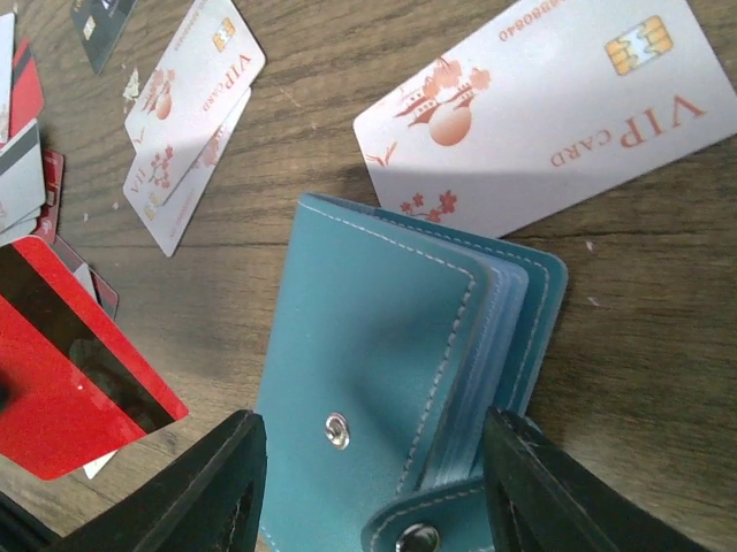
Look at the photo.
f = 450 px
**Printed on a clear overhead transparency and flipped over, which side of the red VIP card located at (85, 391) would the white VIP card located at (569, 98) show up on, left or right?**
Left

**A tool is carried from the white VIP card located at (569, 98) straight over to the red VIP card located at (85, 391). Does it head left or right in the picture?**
Left

